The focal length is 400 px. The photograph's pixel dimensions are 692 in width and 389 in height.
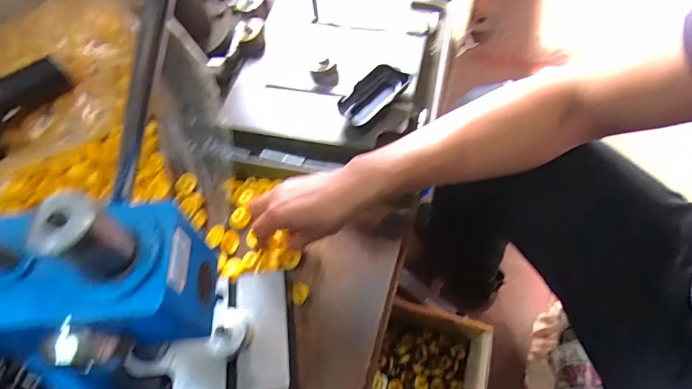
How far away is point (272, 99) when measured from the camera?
1.819ft

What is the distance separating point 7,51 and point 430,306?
818mm

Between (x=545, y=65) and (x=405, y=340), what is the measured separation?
0.92 meters

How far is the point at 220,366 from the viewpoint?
0.41 metres

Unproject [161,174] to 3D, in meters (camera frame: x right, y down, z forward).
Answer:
(-0.245, -0.026, 0.533)

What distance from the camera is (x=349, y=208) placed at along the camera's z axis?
409 mm

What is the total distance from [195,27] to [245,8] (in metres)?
0.09

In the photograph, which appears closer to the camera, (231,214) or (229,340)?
(229,340)

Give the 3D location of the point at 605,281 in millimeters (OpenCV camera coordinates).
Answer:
(304, 102, 470)

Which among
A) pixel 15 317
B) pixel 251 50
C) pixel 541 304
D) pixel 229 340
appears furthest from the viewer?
pixel 541 304

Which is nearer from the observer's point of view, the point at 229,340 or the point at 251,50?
the point at 229,340

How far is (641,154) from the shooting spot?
1.465 ft

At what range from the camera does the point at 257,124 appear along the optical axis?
54.0 cm

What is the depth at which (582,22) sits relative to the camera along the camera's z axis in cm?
121.8

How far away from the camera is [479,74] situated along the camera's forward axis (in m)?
1.25

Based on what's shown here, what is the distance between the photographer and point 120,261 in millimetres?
209

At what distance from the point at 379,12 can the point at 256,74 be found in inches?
36.02

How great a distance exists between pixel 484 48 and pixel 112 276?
4.089 feet

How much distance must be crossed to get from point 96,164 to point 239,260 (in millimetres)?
219

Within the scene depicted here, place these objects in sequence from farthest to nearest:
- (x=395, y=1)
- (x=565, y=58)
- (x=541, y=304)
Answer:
(x=395, y=1)
(x=565, y=58)
(x=541, y=304)

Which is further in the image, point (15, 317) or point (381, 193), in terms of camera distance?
point (381, 193)

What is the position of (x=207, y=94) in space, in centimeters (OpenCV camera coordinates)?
(-18.7, -13.6, 54.3)

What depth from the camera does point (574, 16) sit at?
1.24 meters
